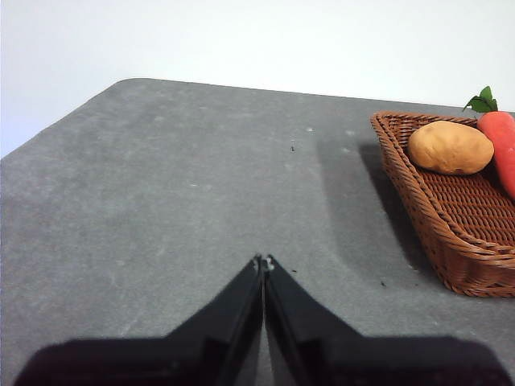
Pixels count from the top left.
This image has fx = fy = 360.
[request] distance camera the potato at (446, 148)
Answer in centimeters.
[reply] 41.8 centimeters
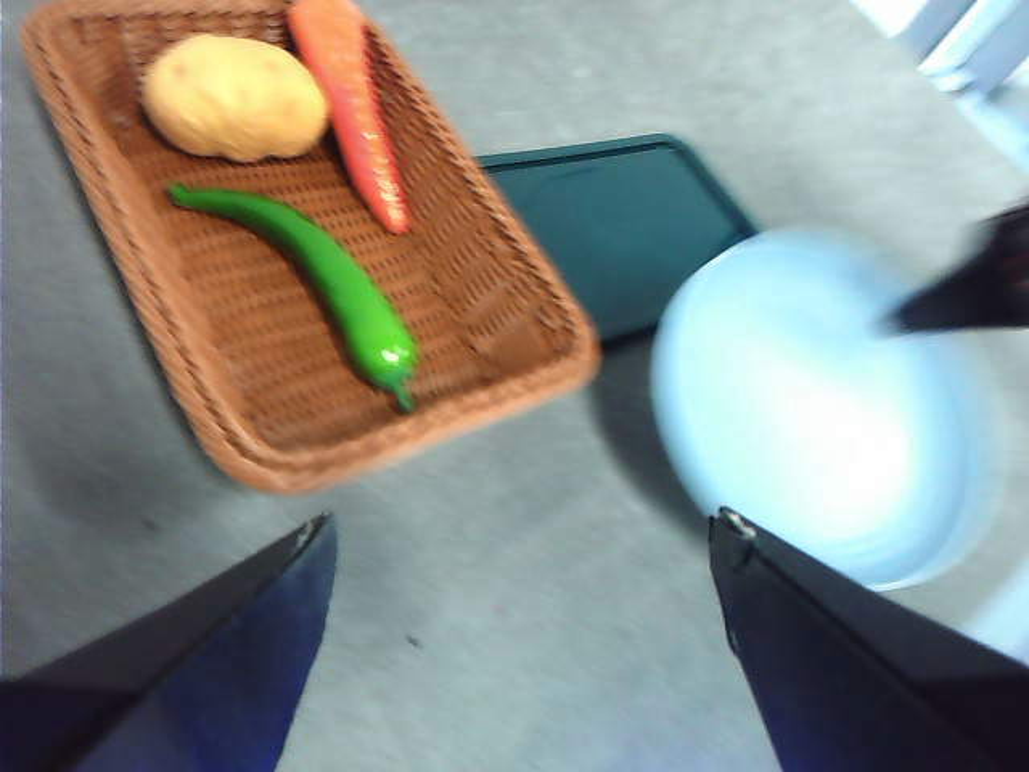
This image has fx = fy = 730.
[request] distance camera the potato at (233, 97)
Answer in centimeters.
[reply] 37.5 centimeters
